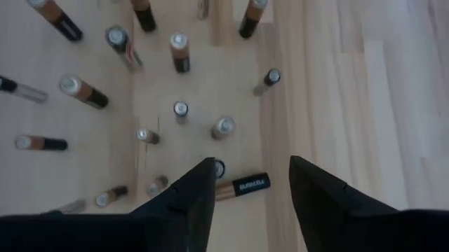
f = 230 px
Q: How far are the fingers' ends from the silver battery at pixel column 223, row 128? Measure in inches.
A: 2.0 in
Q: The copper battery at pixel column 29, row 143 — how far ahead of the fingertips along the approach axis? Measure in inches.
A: 1.4 in
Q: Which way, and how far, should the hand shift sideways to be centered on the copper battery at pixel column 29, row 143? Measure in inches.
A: 5.4 in to the left
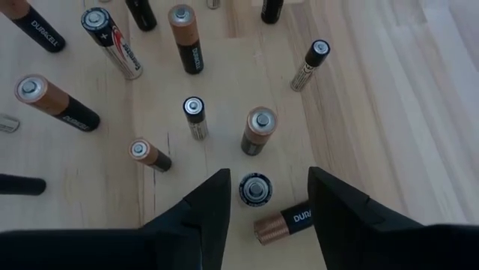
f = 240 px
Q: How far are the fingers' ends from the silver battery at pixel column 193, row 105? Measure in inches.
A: 1.9 in
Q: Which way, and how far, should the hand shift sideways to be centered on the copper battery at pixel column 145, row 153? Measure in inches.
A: 2.1 in to the left
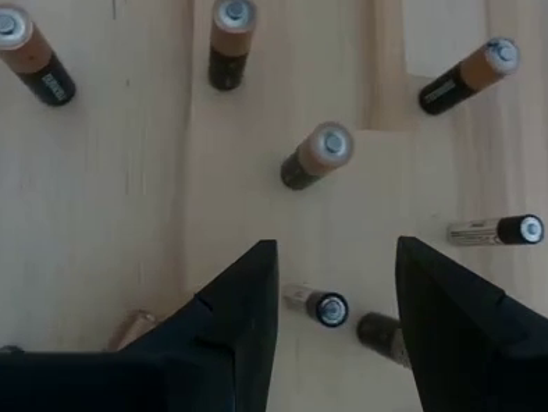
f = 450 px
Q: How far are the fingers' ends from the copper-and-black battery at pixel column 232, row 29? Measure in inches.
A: 2.9 in
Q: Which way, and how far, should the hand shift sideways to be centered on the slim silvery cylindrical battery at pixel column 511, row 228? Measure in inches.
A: 2.6 in to the right
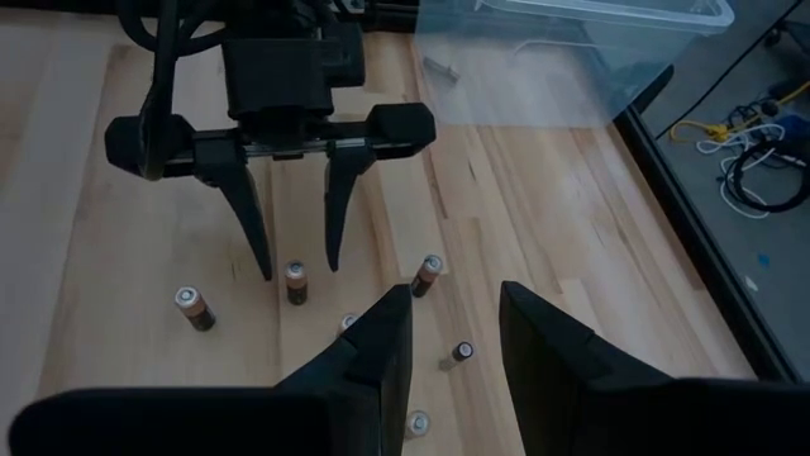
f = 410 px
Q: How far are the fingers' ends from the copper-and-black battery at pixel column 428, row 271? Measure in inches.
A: 6.8 in
